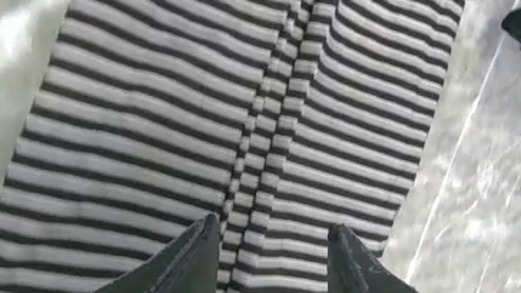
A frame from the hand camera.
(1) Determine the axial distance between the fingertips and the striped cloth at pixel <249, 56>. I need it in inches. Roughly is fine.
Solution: About 5 inches.
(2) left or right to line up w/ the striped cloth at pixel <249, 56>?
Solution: Left, judging by the image.
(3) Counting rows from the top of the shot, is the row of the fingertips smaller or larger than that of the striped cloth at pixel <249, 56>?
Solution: The row number is larger for the fingertips.
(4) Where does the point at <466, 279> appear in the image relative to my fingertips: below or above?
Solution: In the image, the point at <466, 279> is below the fingertips.
